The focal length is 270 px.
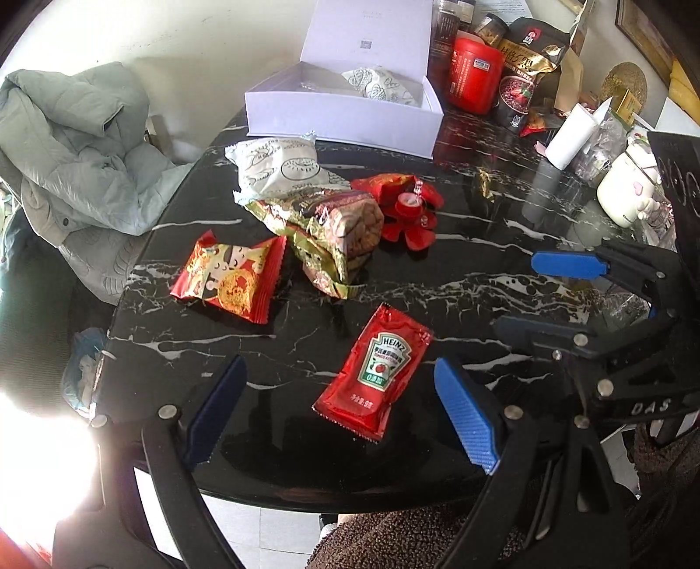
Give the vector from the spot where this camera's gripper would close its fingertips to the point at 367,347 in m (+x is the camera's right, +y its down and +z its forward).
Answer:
(0.015, 0.003, 0.019)

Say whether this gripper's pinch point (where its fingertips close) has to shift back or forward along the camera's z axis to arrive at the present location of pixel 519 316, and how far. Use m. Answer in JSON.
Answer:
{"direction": "back", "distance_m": 0.021}

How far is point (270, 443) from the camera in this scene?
119mm

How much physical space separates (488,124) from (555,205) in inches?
9.17

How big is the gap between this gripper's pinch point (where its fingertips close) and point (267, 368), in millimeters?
46

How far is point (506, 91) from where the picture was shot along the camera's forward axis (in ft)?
1.179

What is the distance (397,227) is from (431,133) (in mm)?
143

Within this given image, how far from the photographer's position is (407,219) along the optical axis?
18.9cm

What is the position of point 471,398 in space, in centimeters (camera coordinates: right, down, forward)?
(4.5, 4.1, 7.9)

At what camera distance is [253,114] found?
0.853ft

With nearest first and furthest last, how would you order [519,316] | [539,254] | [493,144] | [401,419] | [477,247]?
[519,316]
[401,419]
[539,254]
[477,247]
[493,144]

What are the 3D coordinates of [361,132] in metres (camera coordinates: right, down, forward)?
(0.022, -0.164, 0.265)

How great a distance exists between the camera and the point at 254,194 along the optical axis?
0.595 feet

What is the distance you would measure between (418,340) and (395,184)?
0.116m

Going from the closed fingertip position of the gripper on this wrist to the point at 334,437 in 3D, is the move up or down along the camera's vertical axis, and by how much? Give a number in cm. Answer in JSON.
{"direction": "down", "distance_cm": 4.8}

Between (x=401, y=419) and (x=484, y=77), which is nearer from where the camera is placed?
(x=401, y=419)

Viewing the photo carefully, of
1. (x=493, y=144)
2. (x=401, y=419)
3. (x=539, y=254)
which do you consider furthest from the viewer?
(x=493, y=144)

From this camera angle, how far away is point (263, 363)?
143 millimetres

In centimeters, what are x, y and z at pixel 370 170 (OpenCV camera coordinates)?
(2.9, -10.9, 25.1)

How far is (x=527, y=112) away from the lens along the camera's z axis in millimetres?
347

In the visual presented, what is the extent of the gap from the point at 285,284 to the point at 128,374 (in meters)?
0.128

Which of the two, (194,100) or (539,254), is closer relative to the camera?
(539,254)

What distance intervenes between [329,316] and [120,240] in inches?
25.16

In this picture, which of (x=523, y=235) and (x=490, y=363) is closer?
(x=490, y=363)

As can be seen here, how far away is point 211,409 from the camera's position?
0.250 feet

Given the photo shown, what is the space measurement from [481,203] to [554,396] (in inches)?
7.58

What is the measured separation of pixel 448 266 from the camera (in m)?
0.190
